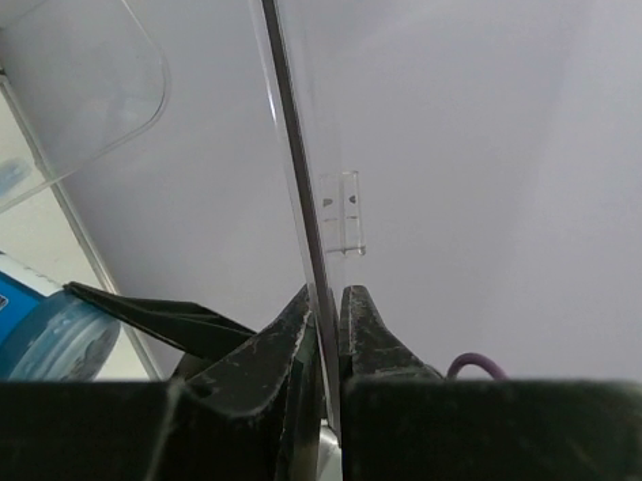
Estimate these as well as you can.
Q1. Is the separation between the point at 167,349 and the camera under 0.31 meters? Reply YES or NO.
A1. NO

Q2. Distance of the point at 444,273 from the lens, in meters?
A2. Roughly 0.654 meters

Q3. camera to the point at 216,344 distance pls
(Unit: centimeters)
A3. Roughly 26.4 centimeters

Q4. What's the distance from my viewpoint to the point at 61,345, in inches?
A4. Roughly 9.7 inches

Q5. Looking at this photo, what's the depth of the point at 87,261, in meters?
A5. Roughly 0.681 meters

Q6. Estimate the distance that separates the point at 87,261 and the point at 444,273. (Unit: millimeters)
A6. Roughly 443 millimeters

